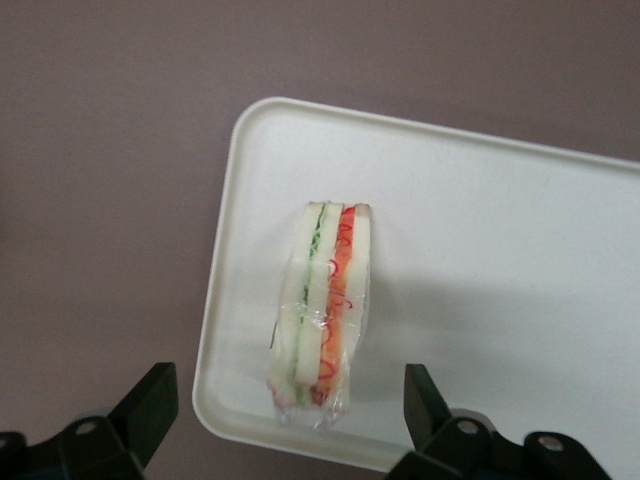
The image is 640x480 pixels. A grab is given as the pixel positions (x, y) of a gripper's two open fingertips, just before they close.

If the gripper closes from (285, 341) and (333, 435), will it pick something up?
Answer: No

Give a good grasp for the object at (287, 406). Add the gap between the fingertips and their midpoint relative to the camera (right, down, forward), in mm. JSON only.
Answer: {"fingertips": [[251, 332], [382, 343]], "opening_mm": 78, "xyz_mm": [-4, 55, 231]}

